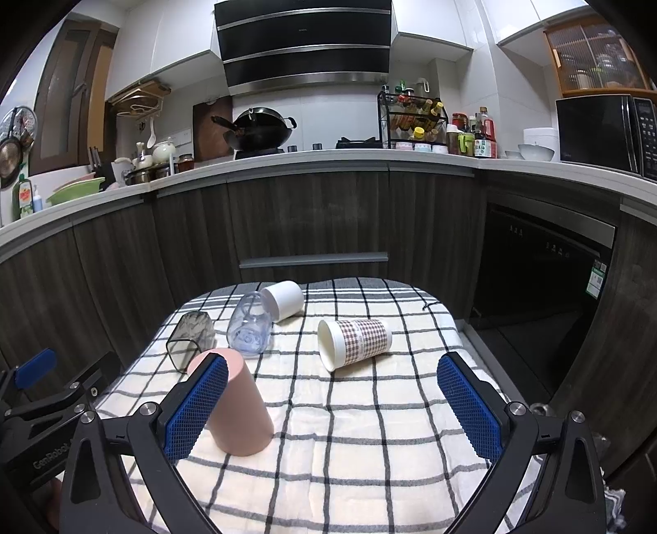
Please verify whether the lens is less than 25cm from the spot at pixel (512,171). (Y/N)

N.

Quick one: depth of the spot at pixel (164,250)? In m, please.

0.936m.

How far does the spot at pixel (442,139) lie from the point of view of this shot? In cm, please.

107.2cm.

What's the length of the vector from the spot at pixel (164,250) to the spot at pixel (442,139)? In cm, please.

145.7cm.

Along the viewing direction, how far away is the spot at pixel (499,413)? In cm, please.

6.1cm.

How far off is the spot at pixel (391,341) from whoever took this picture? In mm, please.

353mm.

